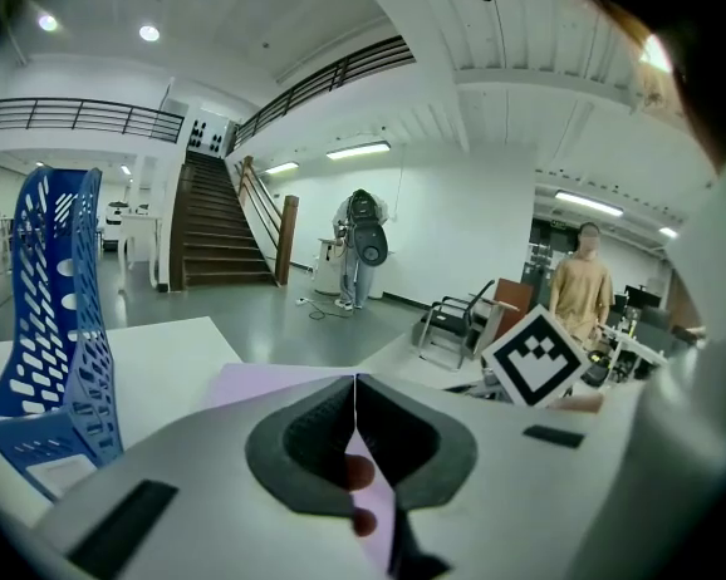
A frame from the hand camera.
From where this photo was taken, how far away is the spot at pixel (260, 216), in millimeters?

approx. 2861 mm

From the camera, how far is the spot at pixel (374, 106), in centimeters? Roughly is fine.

approx. 167 cm

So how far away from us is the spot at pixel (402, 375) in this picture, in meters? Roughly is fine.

approx. 1.66 m

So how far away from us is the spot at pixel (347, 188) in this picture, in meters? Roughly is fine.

approx. 3.24 m

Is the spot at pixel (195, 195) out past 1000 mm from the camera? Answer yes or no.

yes

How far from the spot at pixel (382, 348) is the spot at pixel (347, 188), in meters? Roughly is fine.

approx. 2.97 m

